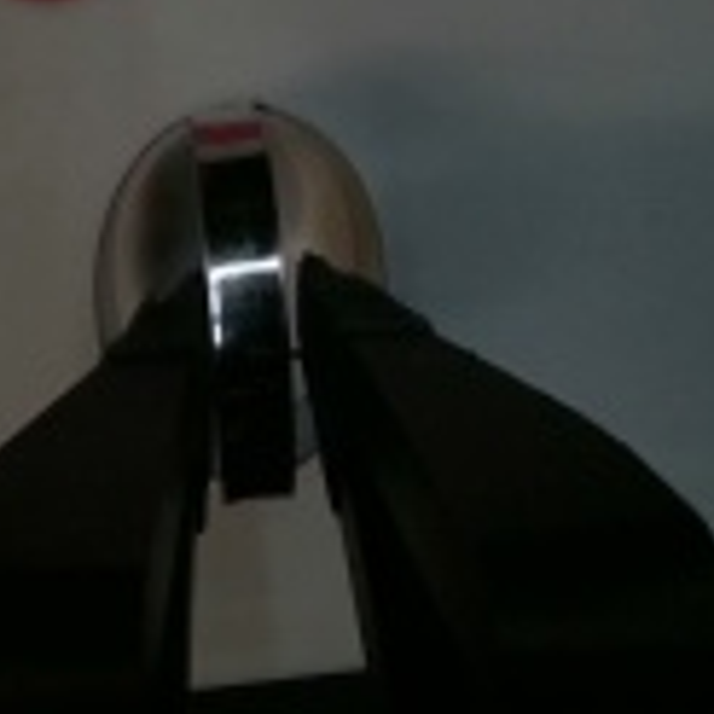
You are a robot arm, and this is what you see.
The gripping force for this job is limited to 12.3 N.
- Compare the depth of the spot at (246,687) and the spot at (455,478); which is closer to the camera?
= spot at (455,478)
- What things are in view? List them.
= two dark gripper fingers, a shiny rounded metallic object, a pale surface
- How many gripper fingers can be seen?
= two
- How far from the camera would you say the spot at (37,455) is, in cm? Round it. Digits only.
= 9
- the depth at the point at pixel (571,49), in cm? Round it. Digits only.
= 21
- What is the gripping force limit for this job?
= 12.3 N
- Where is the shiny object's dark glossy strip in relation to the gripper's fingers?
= The dark glossy strip is between the two gripper fingers.
